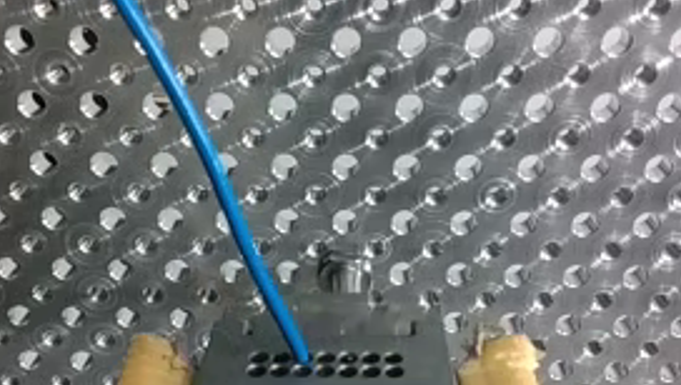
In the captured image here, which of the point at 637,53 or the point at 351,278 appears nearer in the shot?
the point at 637,53

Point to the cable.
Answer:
[216,176]

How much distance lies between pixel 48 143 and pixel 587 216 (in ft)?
0.588

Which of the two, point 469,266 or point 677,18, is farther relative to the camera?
point 469,266

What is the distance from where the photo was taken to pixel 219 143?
246 mm

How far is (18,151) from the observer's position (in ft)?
0.813

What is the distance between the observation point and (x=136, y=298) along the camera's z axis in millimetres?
270

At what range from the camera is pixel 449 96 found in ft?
0.784

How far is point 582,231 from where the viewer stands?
10.10 inches

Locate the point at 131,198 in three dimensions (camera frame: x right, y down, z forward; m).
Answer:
(-0.071, 0.002, 0.254)

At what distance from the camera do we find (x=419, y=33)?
0.231 meters

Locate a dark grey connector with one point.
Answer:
(319, 383)

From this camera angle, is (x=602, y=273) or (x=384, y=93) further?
(x=602, y=273)

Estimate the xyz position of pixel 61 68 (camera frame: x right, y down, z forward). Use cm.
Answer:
(-8.7, -3.8, 23.8)

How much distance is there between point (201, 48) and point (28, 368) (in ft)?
0.473

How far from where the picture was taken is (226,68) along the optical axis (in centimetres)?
23.6

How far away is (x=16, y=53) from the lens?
0.235 metres

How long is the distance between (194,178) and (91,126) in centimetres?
3.6

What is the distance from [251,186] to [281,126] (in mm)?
24
